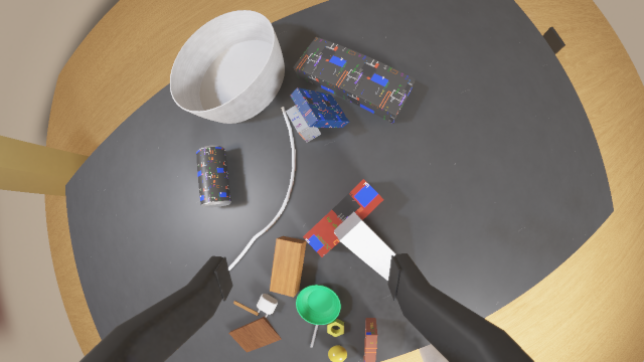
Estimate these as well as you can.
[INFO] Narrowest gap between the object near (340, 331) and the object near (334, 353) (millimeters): 24
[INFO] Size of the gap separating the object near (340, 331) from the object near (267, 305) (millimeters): 111
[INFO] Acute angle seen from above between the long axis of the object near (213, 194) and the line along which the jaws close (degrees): 81
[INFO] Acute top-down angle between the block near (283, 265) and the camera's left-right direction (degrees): 81
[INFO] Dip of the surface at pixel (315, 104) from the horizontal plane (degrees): 58
